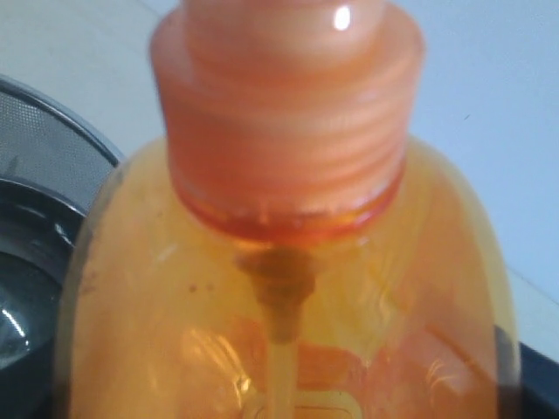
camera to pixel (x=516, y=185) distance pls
Approximately 36 cm.
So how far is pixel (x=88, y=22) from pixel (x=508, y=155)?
Approximately 34 cm.
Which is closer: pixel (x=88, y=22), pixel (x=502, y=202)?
Pixel (x=88, y=22).
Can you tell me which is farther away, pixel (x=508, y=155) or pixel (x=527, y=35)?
Pixel (x=508, y=155).
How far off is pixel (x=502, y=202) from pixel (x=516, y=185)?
Approximately 2 cm.
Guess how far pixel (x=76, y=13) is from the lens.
Approximately 32 cm.
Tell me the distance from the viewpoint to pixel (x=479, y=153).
Approximately 36 cm.
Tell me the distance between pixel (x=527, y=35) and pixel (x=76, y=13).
Approximately 33 cm.
